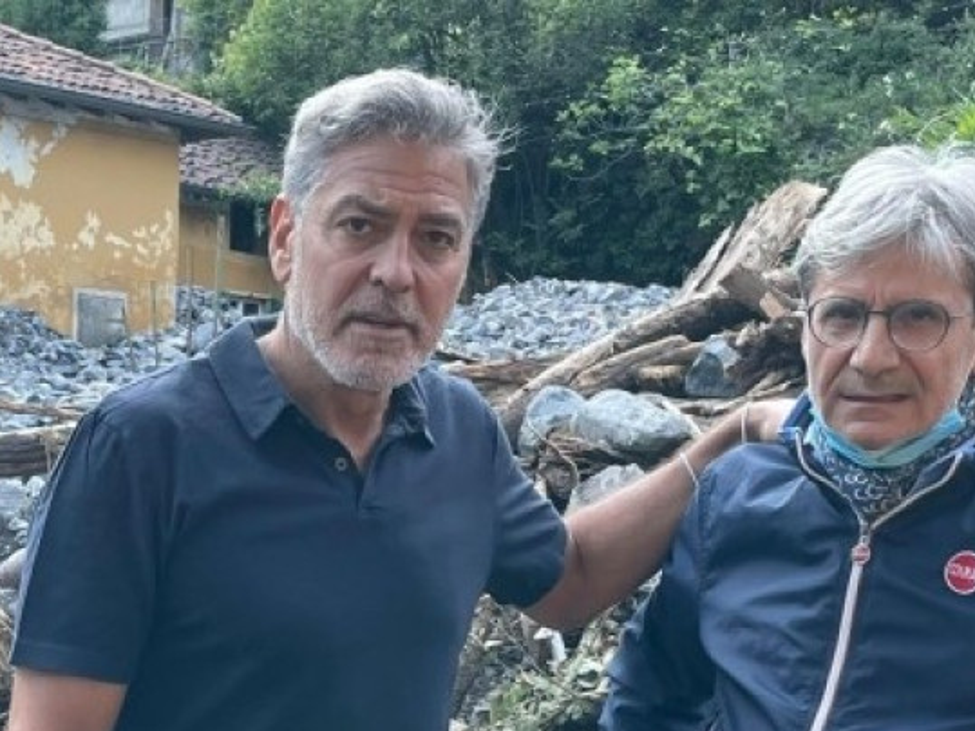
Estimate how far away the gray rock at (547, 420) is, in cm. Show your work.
Edge pixels: (563, 386), (525, 455)
Physical size ≈ 25.6 cm
Size in the image = sqrt((563 - 525)^2 + (455 - 386)^2) = 79 px
Focal length ≈ 1880 px
Distance from the camera = focal length * physical size / size in the image = 1880 * 25.6 / 79 = 609.2 cm
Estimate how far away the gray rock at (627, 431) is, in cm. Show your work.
Edge pixels: (581, 400), (687, 442)
Physical size ≈ 35.2 cm
Size in the image = sqrt((687 - 581)^2 + (442 - 400)^2) = 114 px
Distance from the camera = focal length * physical size / size in the image = 1880 * 35.2 / 114 = 580.5 cm
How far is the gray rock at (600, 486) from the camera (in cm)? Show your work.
Edge pixels: (566, 510), (642, 469)
Physical size ≈ 25.4 cm
Size in the image = sqrt((642 - 566)^2 + (510 - 469)^2) = 86 px
Distance from the camera = focal length * physical size / size in the image = 1880 * 25.4 / 86 = 555.3 cm
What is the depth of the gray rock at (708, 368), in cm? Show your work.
Edge pixels: (712, 338), (712, 399)
Physical size ≈ 21.5 cm
Size in the image = 399 - 338 = 61 px
Distance from the camera = focal length * physical size / size in the image = 1880 * 21.5 / 61 = 662.6 cm
